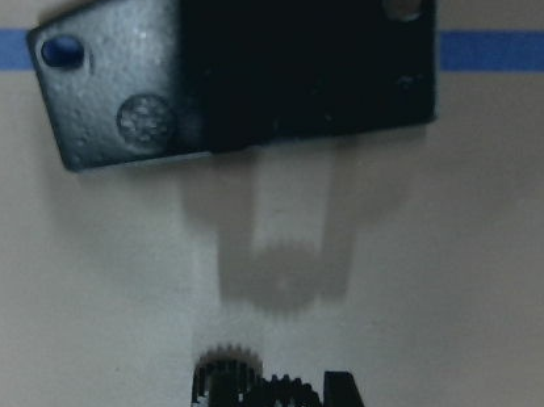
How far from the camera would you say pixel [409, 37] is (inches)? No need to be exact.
Roughly 5in.
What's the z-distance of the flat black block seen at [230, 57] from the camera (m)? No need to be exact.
Roughly 0.13m.
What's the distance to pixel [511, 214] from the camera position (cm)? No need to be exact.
Roughly 17cm.
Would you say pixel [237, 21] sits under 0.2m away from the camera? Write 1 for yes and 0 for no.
1
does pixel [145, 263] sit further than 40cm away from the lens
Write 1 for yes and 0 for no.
0
